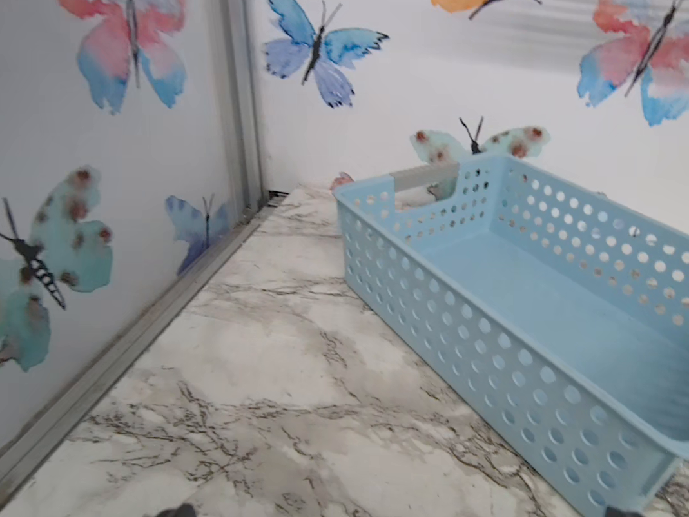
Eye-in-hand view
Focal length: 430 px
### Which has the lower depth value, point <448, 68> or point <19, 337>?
point <19, 337>

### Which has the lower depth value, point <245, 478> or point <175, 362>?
point <245, 478>

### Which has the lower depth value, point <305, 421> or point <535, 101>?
point <305, 421>

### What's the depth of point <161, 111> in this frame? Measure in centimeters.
approx. 42.4 cm

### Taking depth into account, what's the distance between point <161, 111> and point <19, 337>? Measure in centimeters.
approx. 21.0 cm

